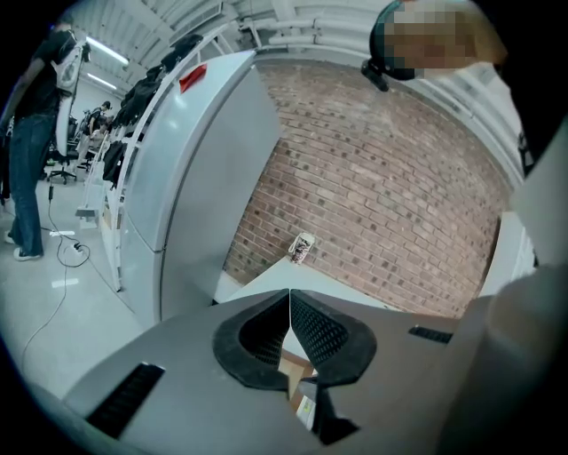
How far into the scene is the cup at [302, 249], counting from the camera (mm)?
718mm
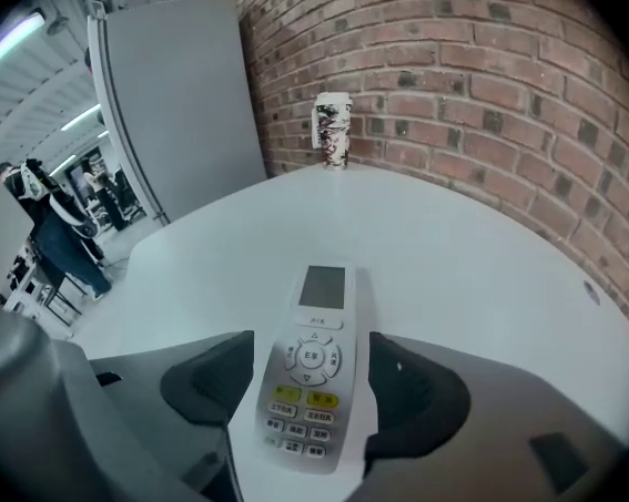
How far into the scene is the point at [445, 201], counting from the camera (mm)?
268mm
